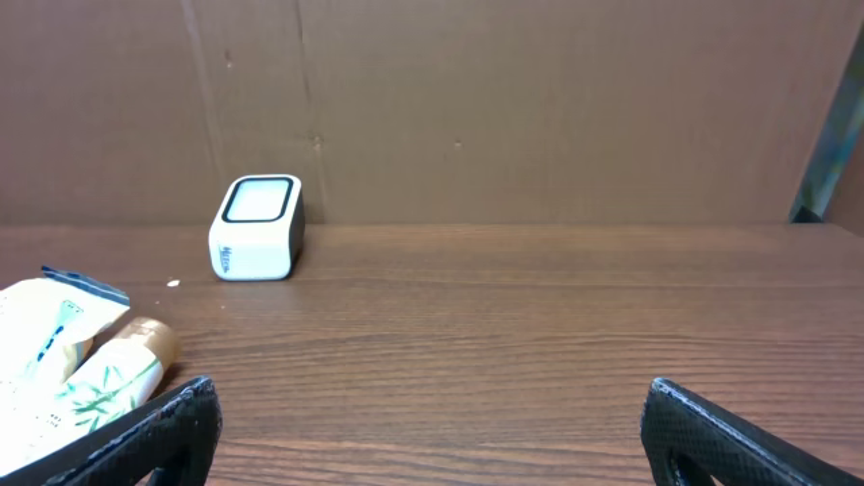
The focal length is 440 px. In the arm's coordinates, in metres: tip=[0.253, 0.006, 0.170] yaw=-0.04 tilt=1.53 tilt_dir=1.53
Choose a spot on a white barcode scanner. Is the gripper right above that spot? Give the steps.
White barcode scanner: at (259, 223)
Going straight down, the gripper lands: below the image
Gap right in the image ~ -0.195 m
Gap up in the image ~ 0.378 m
Image right, in the arm's axes = (cos(yaw), sin(yaw)) = (cos(-0.04), sin(-0.04)) = (0.999, -0.040)
Image up, in the arm's axes = (-sin(yaw), cos(yaw)) = (0.040, 0.999)
Move = gap right * image right + gap up * image up = -0.195 * (0.999, -0.040) + 0.378 * (0.040, 0.999) = (-0.180, 0.385) m
Target = tip + move = (0.253, 0.006) + (-0.180, 0.385) = (0.073, 0.391) m
Distance to move = sqrt((-0.180)**2 + 0.385**2) = 0.425 m
Lined up (within 0.02 m)? 0.425 >= 0.02, so no
